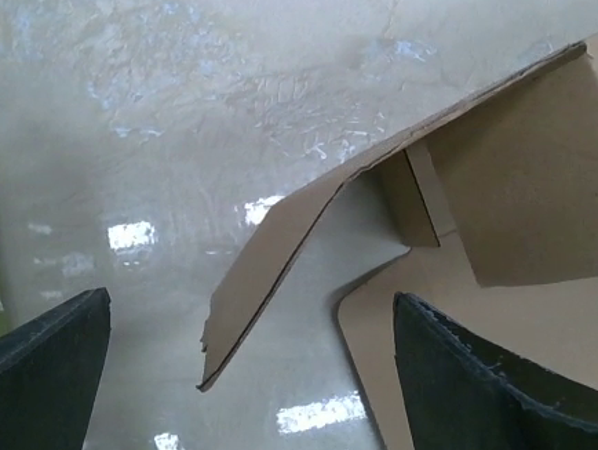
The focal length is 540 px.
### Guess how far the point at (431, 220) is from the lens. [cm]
27.2 cm

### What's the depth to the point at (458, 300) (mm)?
308 mm

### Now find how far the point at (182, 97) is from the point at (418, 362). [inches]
8.9 in

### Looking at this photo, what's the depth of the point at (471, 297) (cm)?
30.9 cm

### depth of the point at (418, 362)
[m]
0.122 m

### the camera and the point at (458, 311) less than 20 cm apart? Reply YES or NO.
NO

